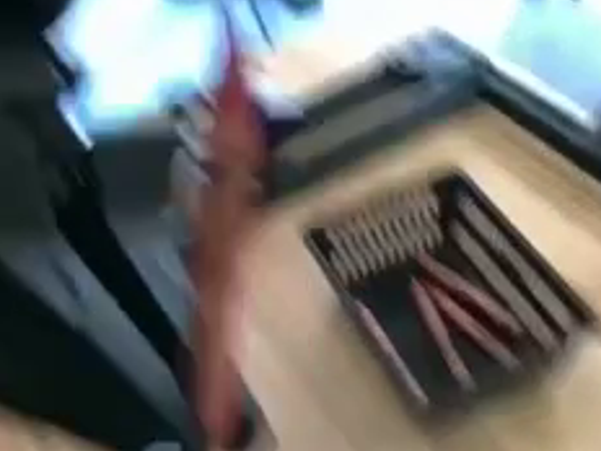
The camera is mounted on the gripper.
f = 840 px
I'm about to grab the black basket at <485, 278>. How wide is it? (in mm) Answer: Side to side, the width of the black basket at <485, 278> is about 109 millimetres.
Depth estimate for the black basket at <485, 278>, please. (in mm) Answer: Judging by eye, the black basket at <485, 278> is 528 millimetres from the camera.
